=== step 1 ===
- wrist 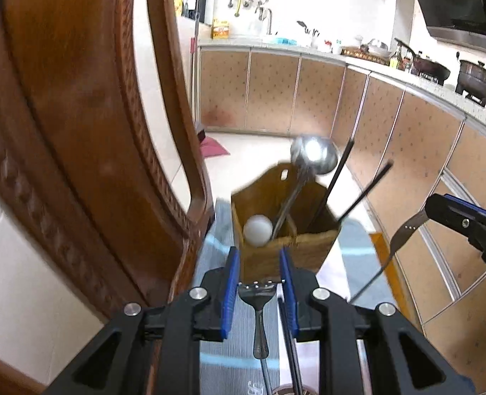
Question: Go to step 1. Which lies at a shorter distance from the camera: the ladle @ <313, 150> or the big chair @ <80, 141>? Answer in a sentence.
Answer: Between the ladle @ <313, 150> and the big chair @ <80, 141>, the one that comes first in depth is the big chair.

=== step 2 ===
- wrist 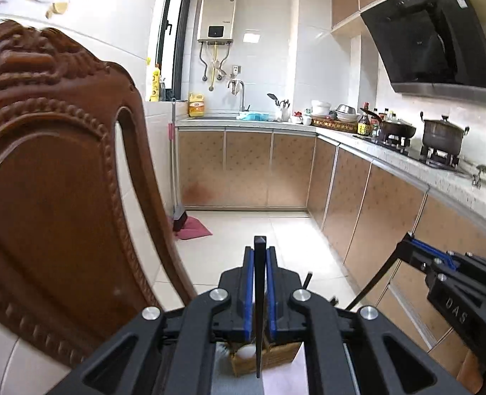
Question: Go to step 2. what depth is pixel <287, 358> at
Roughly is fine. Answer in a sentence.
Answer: Looking through the camera, pixel <287, 358> is about 367 mm away.

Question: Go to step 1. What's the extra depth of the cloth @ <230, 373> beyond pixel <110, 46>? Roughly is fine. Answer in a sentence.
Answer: The range offset of the cloth @ <230, 373> beyond pixel <110, 46> is 102 mm.

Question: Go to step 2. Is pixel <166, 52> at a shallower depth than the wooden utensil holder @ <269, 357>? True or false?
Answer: false

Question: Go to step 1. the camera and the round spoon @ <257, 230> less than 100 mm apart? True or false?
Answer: false

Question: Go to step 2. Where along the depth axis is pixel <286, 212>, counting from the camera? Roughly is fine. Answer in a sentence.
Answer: Looking through the camera, pixel <286, 212> is about 1981 mm away.

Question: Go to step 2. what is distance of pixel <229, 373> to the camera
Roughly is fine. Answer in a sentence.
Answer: From where the picture was taken, pixel <229, 373> is about 372 mm away.

